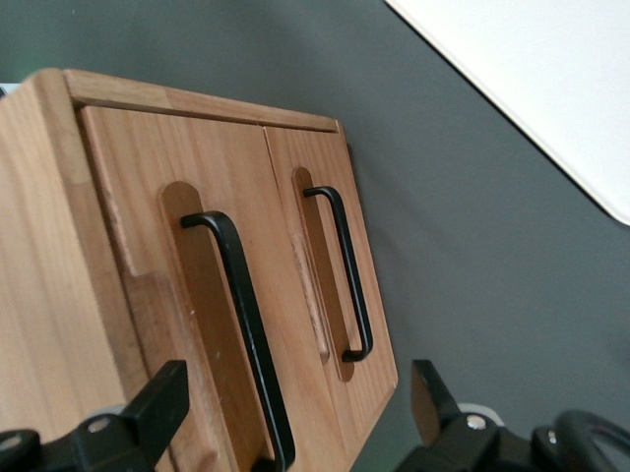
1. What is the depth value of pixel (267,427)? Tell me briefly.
Roughly 20.8 cm.
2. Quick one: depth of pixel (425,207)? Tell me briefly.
43.2 cm.
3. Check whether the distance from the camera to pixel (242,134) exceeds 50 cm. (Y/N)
N
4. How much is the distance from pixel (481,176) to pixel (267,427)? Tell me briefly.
Estimated: 32.1 cm.
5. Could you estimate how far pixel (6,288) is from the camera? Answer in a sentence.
That's 19.2 cm.
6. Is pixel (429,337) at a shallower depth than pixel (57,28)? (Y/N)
Y
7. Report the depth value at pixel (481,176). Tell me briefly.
About 39.6 cm.
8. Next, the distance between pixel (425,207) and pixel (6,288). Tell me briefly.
Approximately 37.4 cm.
